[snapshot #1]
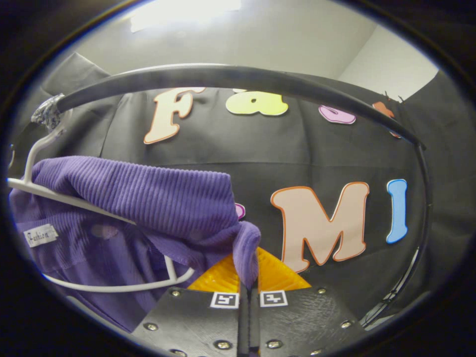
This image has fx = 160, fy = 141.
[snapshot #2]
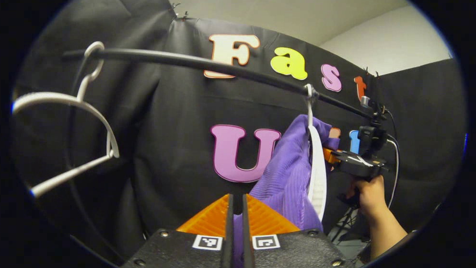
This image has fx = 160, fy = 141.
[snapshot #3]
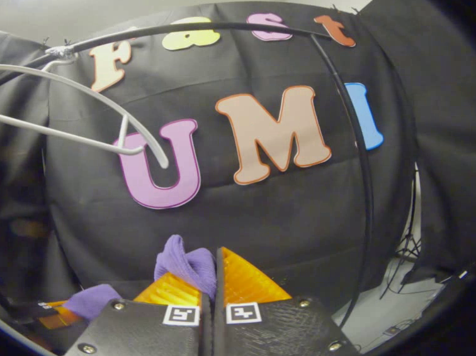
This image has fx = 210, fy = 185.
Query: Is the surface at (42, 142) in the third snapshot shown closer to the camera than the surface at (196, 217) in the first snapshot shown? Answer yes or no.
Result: no
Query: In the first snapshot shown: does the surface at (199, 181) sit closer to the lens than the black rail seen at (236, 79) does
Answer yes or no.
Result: no
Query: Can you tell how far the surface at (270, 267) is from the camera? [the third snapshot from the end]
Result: 0.098 meters
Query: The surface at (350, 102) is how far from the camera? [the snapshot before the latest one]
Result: 0.780 meters
